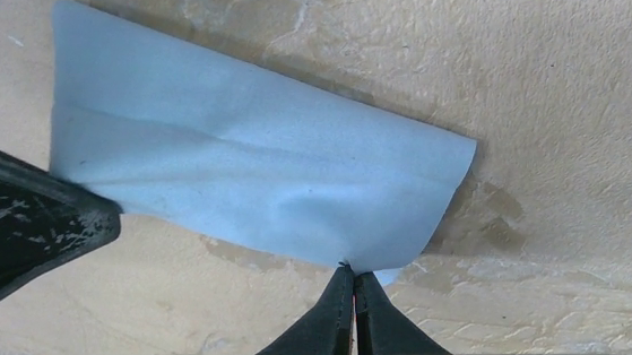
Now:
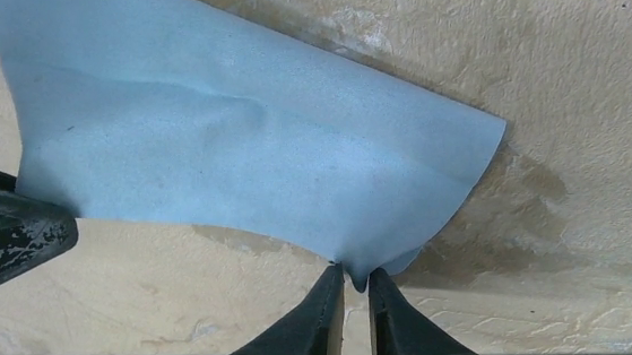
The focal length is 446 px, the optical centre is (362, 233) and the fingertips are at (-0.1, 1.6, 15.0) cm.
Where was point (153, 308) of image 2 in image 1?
[167, 324]
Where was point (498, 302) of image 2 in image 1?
[474, 309]
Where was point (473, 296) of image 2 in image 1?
[452, 305]
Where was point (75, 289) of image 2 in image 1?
[95, 309]
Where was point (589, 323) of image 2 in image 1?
[553, 327]
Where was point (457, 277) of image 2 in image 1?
[437, 288]
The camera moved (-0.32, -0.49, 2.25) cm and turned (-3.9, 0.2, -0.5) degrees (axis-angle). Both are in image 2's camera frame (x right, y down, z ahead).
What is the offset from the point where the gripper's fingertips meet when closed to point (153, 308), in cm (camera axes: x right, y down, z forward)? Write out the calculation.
Same point in image 1: (167, 324)
Lens distortion: small
With the camera's turn undone = (167, 324) rotated by (3.9, -0.2, 0.5) degrees = (167, 291)
Parallax in y = 291 − 308 = -17 px
Pixels from centre = 291 − 233 = 58 px
Depth = (focal length × move down − pixels from centre × move ahead) ÷ parallax = (446 × (-0.49) − 58 × 2.25) ÷ (-17) = (-218.54 − 130.5) ÷ (-17) = -349.04 ÷ (-17) = 20.5 cm
Right of the camera = (x − centre x) × depth ÷ focal length = (153 − 362) × 20.5 ÷ 446 = -9.6 cm
Down from the camera = (y − centre y) × depth ÷ focal length = (308 − 233) × 20.5 ÷ 446 = 3.4 cm
From the fingertips = (right, down, depth) − fingertips = (-9.6, 3.4, 20.5) − (-0.1, 1.6, 15.0) = (-9.5, 1.8, 5.5) cm
Between the fingers? no
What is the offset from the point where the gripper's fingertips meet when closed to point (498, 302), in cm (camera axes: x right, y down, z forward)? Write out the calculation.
Same point in image 1: (474, 309)
Lens distortion: small
With the camera's turn undone = (474, 309) rotated by (3.9, -0.2, 0.5) degrees = (471, 279)
Parallax in x = 471 − 498 = -27 px
Pixels from centre = 471 − 362 = 109 px
Depth = (focal length × move right − pixels from centre × move ahead) ÷ parallax = (446 × (-0.32) − 109 × 2.25) ÷ (-27) = (-142.72 − 245.25) ÷ (-27) = -387.97 ÷ (-27) = 14.4 cm
Right of the camera = (x − centre x) × depth ÷ focal length = (498 − 362) × 14.4 ÷ 446 = 4.4 cm
Down from the camera = (y − centre y) × depth ÷ focal length = (302 − 233) × 14.4 ÷ 446 = 2.2 cm
From the fingertips = (right, down, depth) − fingertips = (4.4, 2.2, 14.4) − (-0.1, 1.6, 15.0) = (4.5, 0.6, -0.6) cm
Between the fingers? maybe
